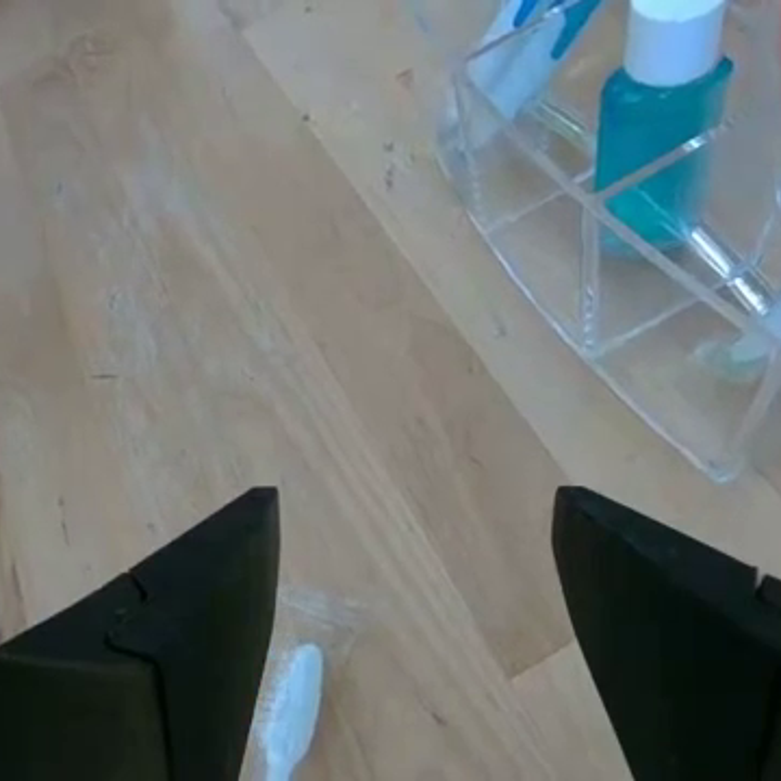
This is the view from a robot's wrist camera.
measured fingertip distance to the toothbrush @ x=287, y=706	0.12 metres
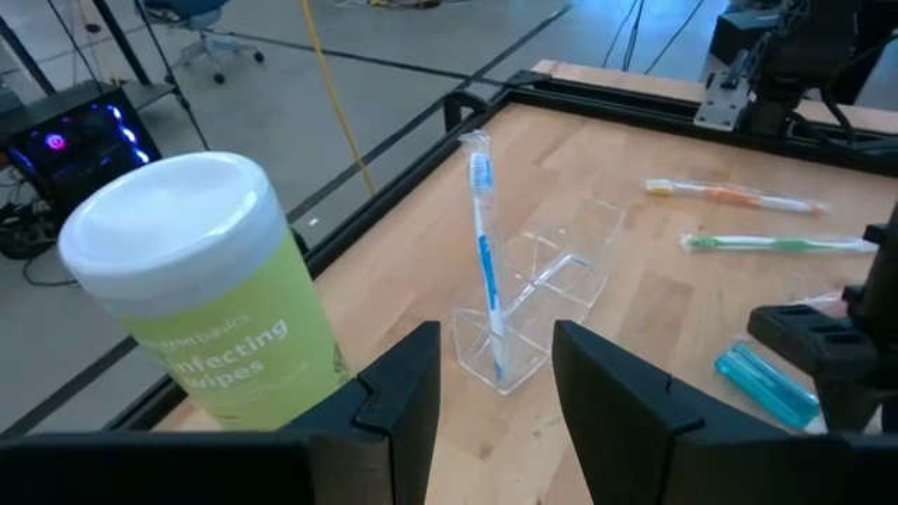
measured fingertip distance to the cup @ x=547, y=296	0.35 metres
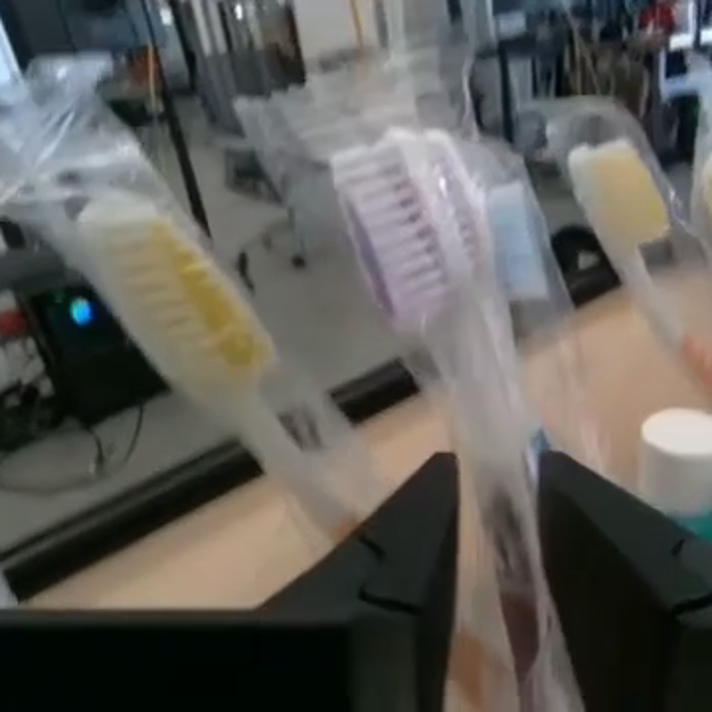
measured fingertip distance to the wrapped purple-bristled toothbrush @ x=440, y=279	0.03 metres
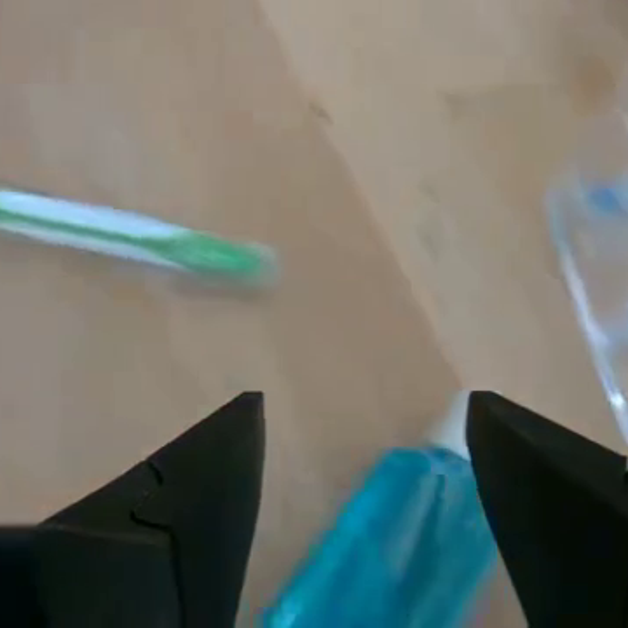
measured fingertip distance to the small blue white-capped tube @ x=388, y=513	0.04 metres
